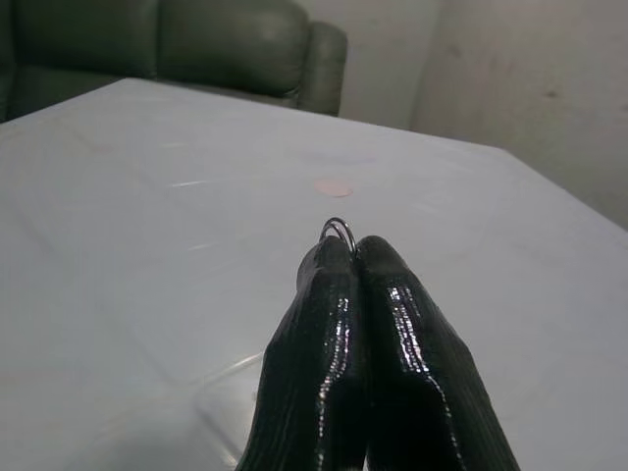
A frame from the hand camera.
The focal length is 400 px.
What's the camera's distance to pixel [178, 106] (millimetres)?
Around 813 millimeters
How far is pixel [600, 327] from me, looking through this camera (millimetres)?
Around 303 millimeters
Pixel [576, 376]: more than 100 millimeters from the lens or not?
Yes
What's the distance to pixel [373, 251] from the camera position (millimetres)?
Around 87 millimeters
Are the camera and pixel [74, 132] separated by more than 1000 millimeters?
No
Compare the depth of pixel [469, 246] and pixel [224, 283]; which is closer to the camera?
Pixel [224, 283]
